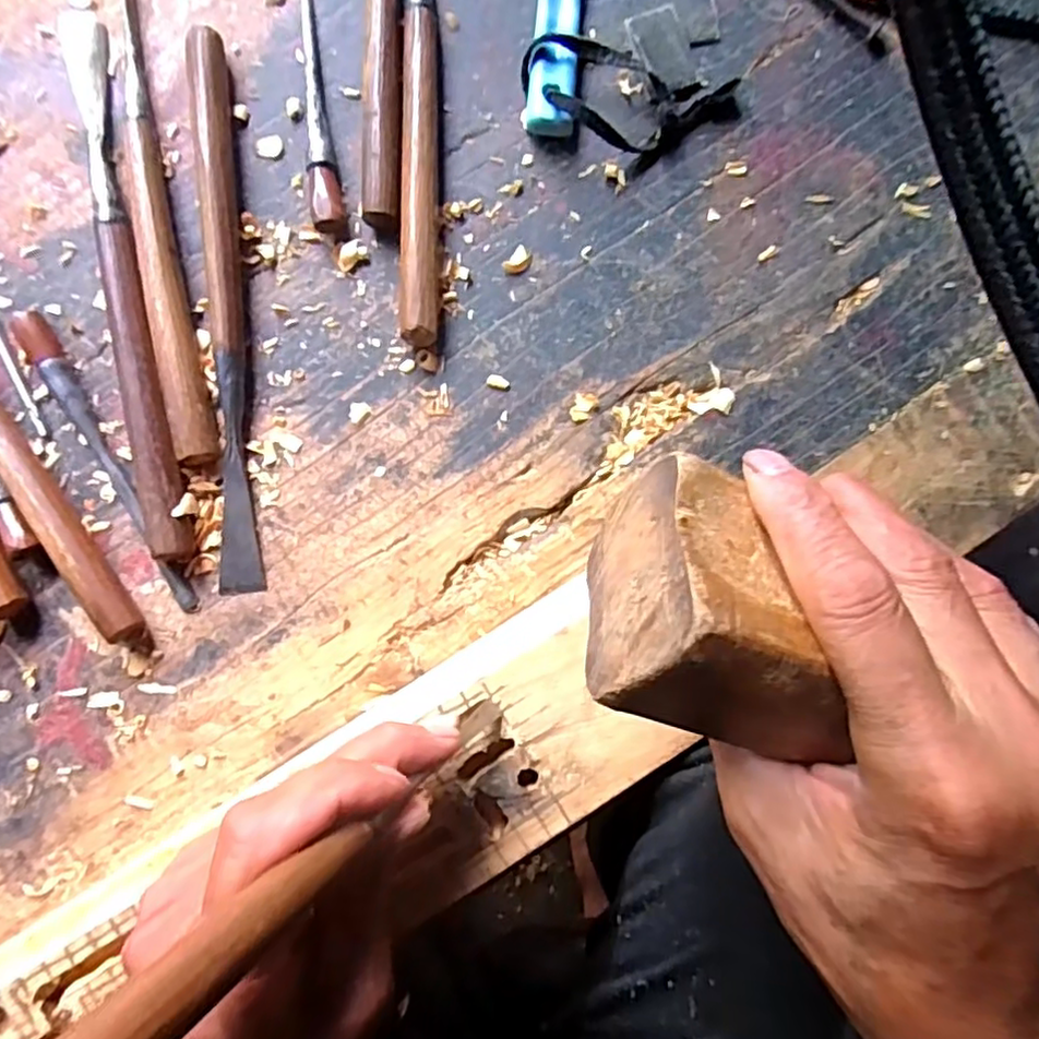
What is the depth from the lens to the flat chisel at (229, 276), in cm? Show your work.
Edges: (209, 27), (243, 593)
Real size across the view ≈ 25.8 cm
Apparent size = √((243 − 209)² + (593 − 27)²) = 567 px
Focal length ≈ 710 px
Distance = focal length × real size ÷ apparent size = 710 × 25.8 ÷ 567 = 32.3 cm
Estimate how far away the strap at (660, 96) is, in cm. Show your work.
Edges: (522, 59), (737, 115)
Real size across the view ≈ 10.5 cm
Apparent size = √((737 − 522)² + (115 − 59)²) = 222 px
Distance = focal length × real size ÷ apparent size = 710 × 10.5 ÷ 222 = 33.6 cm
